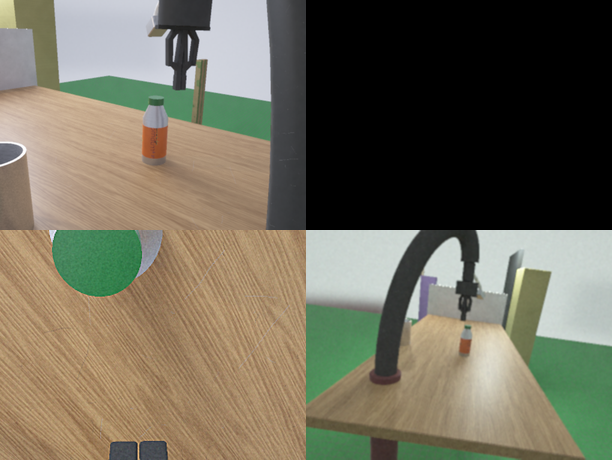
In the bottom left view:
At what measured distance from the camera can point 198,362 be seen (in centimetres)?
29.4

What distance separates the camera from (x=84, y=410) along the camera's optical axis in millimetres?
313

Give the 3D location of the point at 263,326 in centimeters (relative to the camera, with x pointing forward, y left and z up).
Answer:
(28.0, -9.0, 1.5)

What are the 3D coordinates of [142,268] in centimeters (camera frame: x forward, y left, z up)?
(15.2, 0.5, 3.4)

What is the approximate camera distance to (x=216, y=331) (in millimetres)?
280

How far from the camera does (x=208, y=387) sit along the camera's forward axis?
30.7 centimetres

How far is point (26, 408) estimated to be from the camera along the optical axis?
30.9 cm

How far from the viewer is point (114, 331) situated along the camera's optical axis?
0.906ft

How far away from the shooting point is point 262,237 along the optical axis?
24.5cm

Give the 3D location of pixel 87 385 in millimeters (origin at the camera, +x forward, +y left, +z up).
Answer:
(300, 58, -35)

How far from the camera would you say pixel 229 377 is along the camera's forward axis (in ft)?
0.993

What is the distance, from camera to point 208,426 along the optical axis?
32.9 cm
